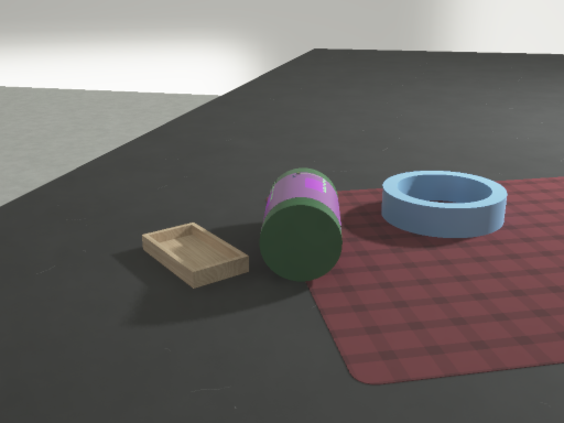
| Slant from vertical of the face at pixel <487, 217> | 0° |
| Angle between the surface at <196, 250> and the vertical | 90° |
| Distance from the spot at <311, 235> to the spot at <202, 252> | 3.6 inches |
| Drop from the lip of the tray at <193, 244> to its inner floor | 0.3 inches |
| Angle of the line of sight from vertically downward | 70° |
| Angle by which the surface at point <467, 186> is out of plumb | 0° |
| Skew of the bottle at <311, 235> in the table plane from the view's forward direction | 3° |
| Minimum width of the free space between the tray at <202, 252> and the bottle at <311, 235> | 0.5 inches |
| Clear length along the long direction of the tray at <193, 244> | 2.8 inches |
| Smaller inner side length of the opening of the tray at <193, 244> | 1.4 inches |
